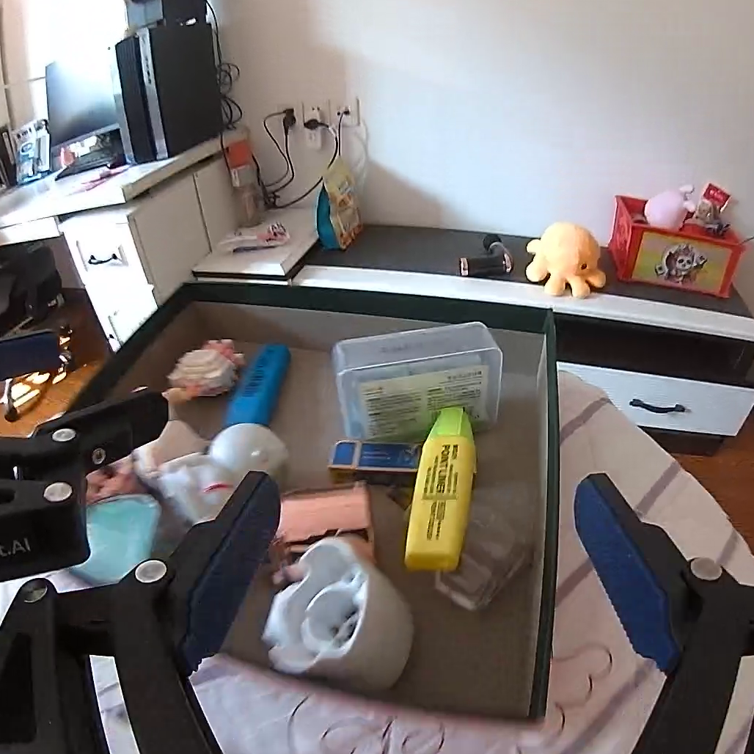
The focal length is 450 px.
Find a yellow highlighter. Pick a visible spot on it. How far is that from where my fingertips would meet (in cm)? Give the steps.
Where the fingertips would meet: at (428, 486), depth ≈ 12.9 cm
Yellow highlighter: at (438, 519), depth ≈ 18.5 cm
Ahead = object depth − fingertip depth = 18.5 − 12.9 = 5.6 cm
Right of the fingertips ≈ 0.5 cm
Down from the fingertips ≈ 3.1 cm
Total distance = √(ahead² + right² + down²) = √(5.6² + 0.5² + 3.1²) = 6.4 cm
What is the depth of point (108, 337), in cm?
110.7
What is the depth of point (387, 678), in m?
0.14
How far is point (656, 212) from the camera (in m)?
1.00
